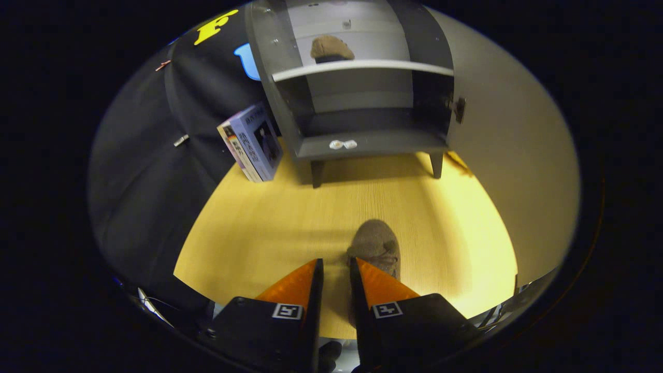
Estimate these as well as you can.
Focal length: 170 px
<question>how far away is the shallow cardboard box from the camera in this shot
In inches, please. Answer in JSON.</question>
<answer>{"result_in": null}</answer>
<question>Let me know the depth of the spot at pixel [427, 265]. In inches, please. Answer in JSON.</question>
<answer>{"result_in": 9.4}</answer>
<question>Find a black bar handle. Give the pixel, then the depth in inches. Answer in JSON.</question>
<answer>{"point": null, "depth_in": null}</answer>
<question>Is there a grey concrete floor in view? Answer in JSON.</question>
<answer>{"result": false}</answer>
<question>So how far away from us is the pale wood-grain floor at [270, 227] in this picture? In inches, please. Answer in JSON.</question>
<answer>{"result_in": 13.5}</answer>
